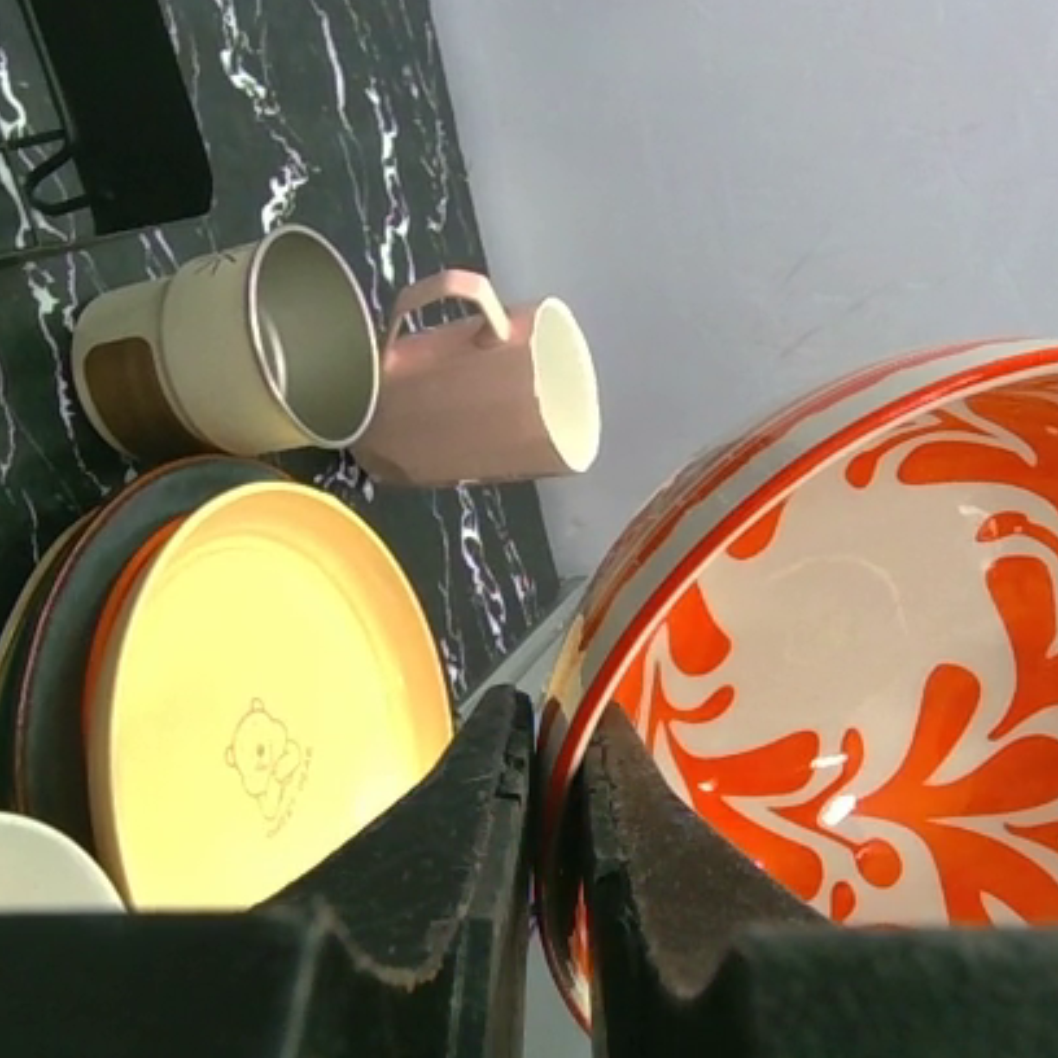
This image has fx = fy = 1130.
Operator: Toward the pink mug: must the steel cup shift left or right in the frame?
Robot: Right
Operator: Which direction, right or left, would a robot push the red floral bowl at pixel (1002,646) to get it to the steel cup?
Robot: Left
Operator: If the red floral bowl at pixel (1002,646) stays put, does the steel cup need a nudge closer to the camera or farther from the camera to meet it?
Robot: Closer
